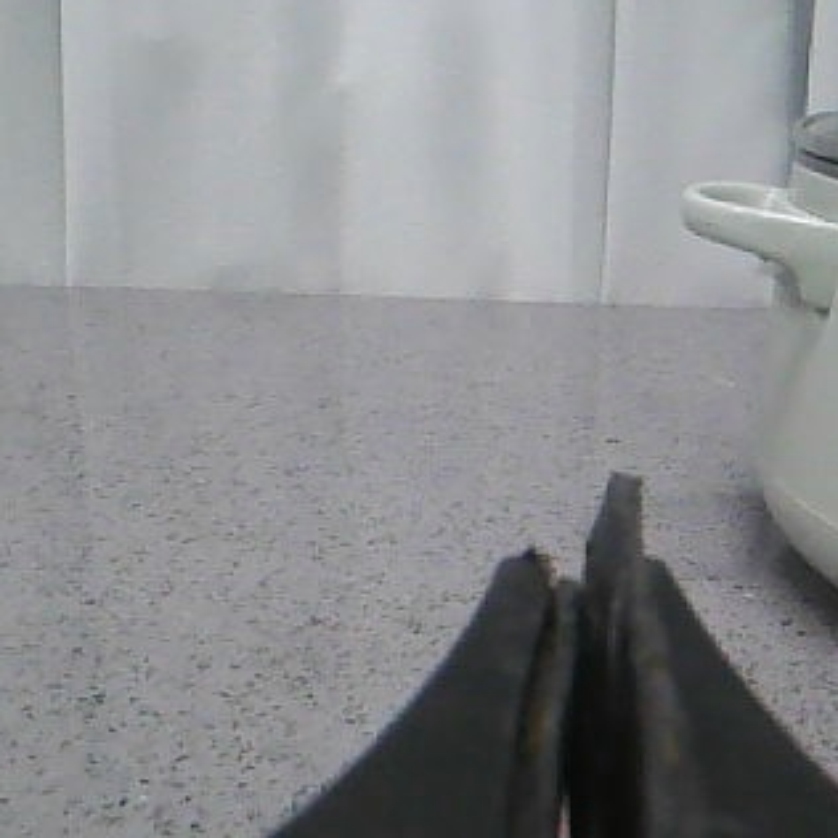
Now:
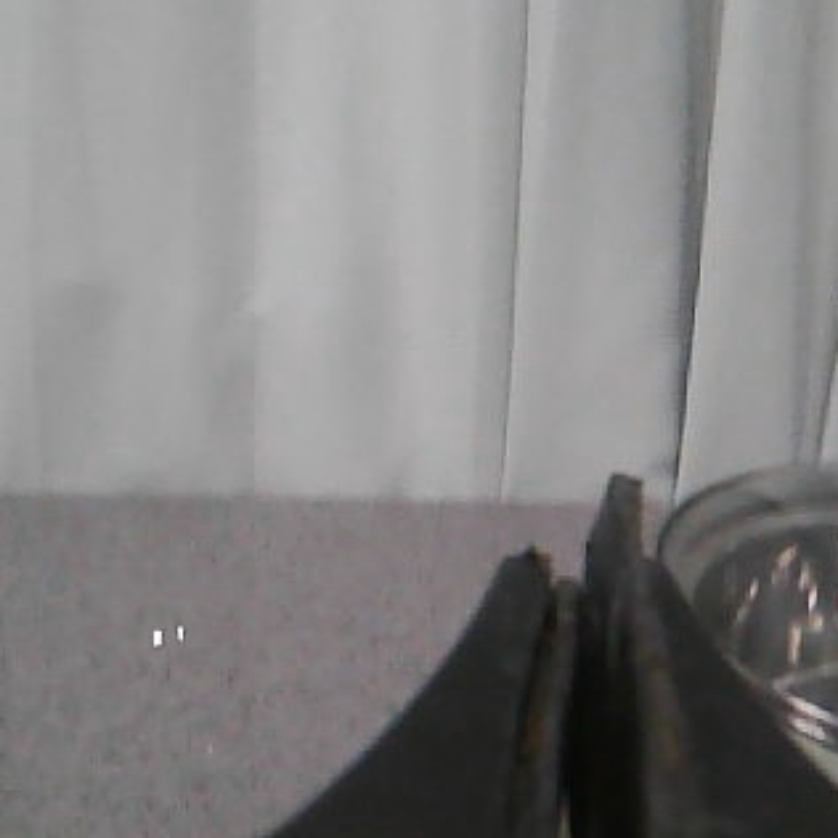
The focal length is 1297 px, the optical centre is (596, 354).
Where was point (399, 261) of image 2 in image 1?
[490, 26]
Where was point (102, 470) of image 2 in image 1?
[183, 260]
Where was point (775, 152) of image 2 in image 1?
out of view
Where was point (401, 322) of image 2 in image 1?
[493, 96]
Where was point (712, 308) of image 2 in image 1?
[827, 75]
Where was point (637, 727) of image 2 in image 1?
on the gripper
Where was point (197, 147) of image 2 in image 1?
out of view
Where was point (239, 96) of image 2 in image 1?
out of view
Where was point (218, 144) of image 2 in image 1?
out of view
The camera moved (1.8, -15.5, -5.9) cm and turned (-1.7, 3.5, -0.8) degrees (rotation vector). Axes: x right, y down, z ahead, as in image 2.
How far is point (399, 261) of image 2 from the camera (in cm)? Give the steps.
In image 1: (490, 26)
Lens distortion: small
Without the rotation = (490, 26) rotated by (1.7, -3.5, 0.8) degrees = (414, -20)
Parallax in y = -20 - 261 = -281 px
Pixels from centre = -20 - 354 = -374 px
Depth = (focal length × move down - pixels from centre × move ahead) / parallax = (1297 × (-15.5) - (-374) × (-5.9)) / (-281) = (-20103.5 - 2206.6) / (-281) = -22310.1 / (-281) = 79.4 cm
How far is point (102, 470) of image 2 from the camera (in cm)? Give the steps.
In image 1: (183, 260)
Lens distortion: small
Without the rotation = (183, 260) rotated by (1.7, -3.5, 0.8) degrees = (94, 212)
Parallax in y = 212 - 470 = -258 px
Pixels from centre = 212 - 354 = -142 px
Depth = (focal length × move down - pixels from centre × move ahead) / parallax = (1297 × (-15.5) - (-142) × (-5.9)) / (-258) = (-20103.5 - 837.8) / (-258) = -20941.3 / (-258) = 81.2 cm
